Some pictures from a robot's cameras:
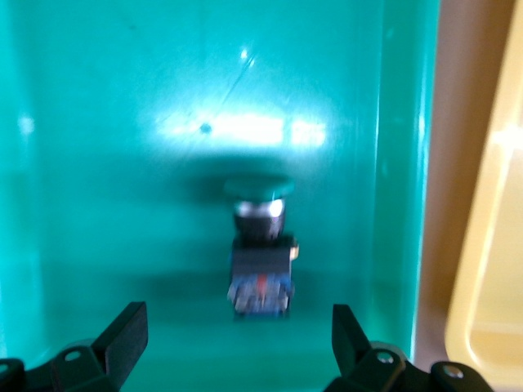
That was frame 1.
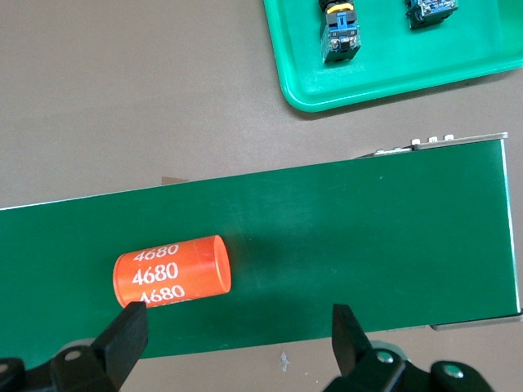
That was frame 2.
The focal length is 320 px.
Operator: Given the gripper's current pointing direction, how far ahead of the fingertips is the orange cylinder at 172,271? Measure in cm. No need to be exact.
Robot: 7
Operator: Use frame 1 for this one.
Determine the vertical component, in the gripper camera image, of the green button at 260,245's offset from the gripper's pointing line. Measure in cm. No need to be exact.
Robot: 3 up
